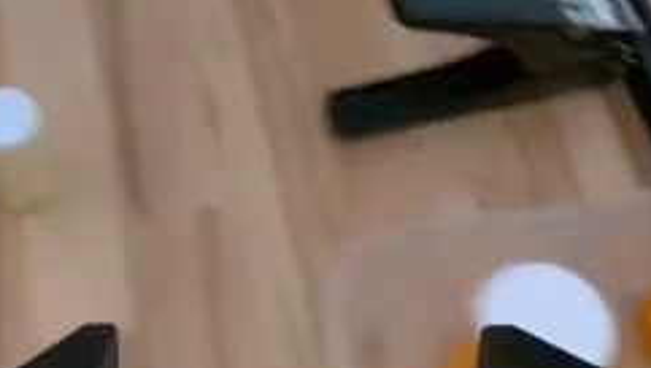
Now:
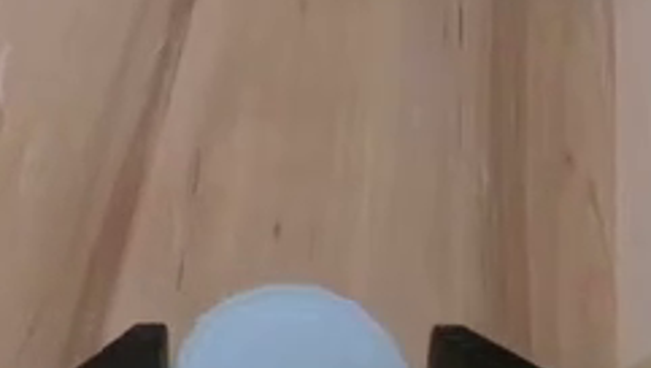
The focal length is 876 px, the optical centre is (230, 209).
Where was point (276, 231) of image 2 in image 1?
out of view
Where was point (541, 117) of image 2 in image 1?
out of view
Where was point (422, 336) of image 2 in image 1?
out of view
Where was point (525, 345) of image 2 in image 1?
out of view
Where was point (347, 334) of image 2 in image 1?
out of view
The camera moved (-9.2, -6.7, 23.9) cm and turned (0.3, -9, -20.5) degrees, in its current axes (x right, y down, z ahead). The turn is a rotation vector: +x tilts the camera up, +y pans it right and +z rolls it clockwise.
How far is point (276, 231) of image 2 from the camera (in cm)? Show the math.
Same point in image 1: out of view, so can't triangulate
Depth ≈ 16.8 cm
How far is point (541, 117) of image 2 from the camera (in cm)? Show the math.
Same point in image 1: out of view, so can't triangulate
Depth ≈ 18.3 cm
